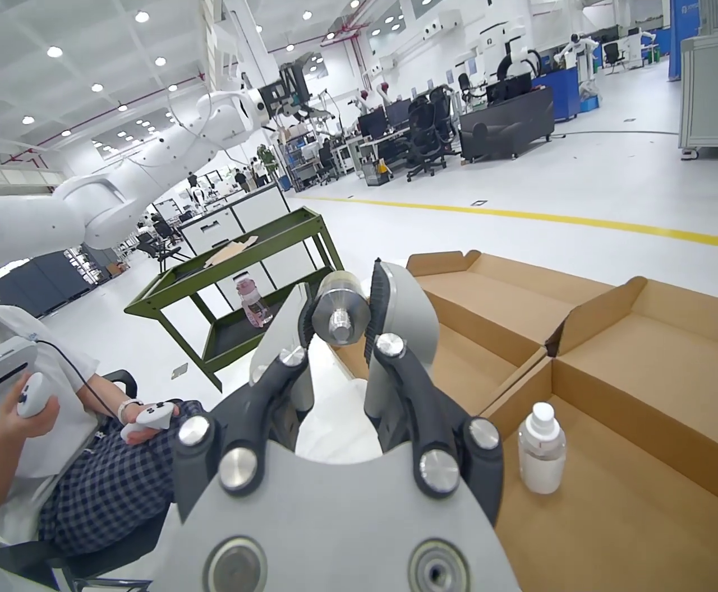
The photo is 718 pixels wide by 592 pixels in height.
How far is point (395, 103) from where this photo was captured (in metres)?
4.859

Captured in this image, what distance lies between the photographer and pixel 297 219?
120.5 cm

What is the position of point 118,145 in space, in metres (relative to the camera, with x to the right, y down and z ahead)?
(-5.525, -3.313, 6.203)

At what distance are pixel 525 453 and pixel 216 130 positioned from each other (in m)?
0.705

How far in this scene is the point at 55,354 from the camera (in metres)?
0.581

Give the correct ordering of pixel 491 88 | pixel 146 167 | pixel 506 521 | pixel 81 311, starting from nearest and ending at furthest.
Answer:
pixel 506 521 → pixel 146 167 → pixel 491 88 → pixel 81 311

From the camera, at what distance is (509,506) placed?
0.866 ft

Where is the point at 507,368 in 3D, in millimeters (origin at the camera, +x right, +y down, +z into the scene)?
(241, 129, 391)

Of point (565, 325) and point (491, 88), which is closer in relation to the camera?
point (565, 325)

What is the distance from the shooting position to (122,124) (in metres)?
6.108

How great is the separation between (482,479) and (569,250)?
189.4cm

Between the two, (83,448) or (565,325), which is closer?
(565,325)

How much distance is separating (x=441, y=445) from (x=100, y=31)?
23.112 feet

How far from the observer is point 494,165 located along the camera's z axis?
133.97 inches

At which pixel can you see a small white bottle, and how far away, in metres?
(541,456), 0.220 metres

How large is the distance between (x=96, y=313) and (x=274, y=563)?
541.0 cm

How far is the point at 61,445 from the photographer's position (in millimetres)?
520

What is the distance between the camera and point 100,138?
6033 millimetres
